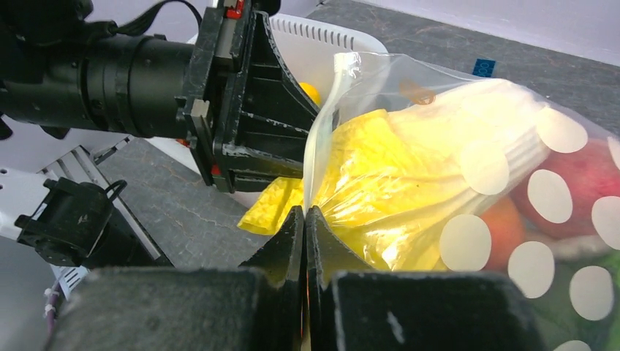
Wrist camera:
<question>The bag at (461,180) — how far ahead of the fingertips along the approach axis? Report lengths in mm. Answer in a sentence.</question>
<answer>In the gripper's forward direction, the gap from the tips to the bag measures 18 mm.</answer>
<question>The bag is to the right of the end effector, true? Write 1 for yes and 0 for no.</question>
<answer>1</answer>
